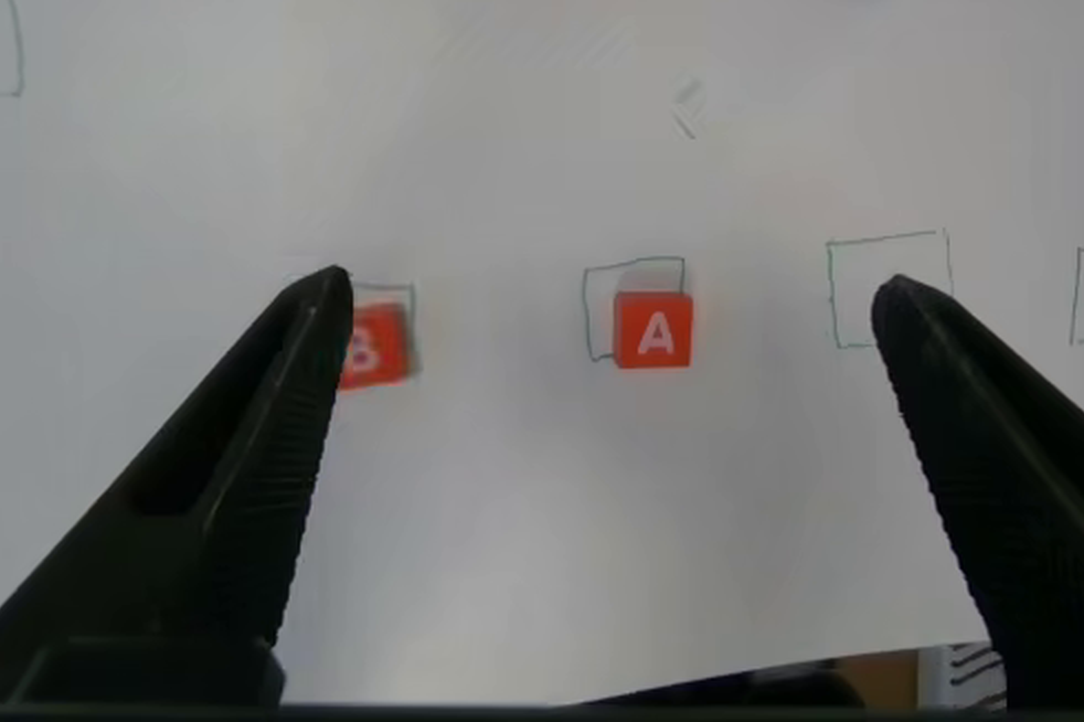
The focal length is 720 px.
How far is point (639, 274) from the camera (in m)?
0.295
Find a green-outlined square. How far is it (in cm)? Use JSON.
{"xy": [870, 259], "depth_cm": 30.7}
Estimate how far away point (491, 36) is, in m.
0.269
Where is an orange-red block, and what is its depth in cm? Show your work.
Location: (380, 354)
Edge pixels: (375, 305), (375, 385)
Span in the image = 385 - 305 = 80 px
Physical span: about 3.1 cm
Depth = focal length * physical span / span in the image = 720 * 3.1 / 80 = 27.9 cm
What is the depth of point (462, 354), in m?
0.294
